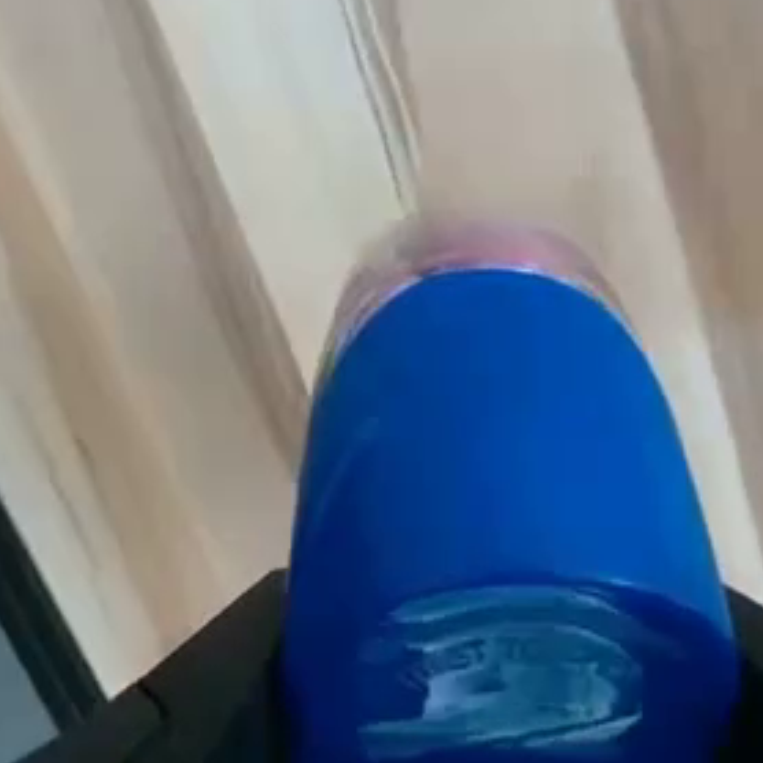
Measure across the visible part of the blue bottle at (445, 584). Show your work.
Physical size ≈ 3.8 cm
Opposite edges: (289, 584), (720, 584)
Size in pixels = 720 − 289 = 431 px
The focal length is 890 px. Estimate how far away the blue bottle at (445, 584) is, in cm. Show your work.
Depth = focal length × physical size ÷ size in pixels = 890 × 3.8 ÷ 431 = 7.8 cm
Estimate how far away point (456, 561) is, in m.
0.071
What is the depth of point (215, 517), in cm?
23.0
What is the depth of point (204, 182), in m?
0.197
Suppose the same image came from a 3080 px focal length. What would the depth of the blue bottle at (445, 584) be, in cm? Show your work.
Depth = focal length × physical size ÷ size in pixels = 3080 × 3.8 ÷ 431 = 27.2 cm
